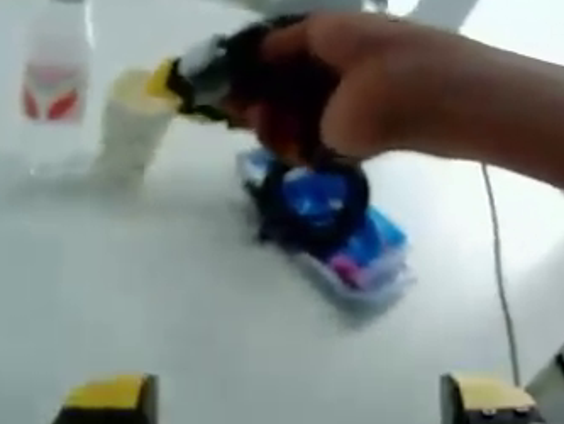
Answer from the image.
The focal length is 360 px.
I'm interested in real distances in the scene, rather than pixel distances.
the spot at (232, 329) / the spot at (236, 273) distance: 5 cm
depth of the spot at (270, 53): 20 cm
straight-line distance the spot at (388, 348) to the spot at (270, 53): 25 cm
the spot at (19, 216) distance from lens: 22 cm
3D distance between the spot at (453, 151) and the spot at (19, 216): 28 cm
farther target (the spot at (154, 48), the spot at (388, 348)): The spot at (154, 48)
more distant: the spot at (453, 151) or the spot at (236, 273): The spot at (236, 273)
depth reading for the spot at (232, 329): 24 cm
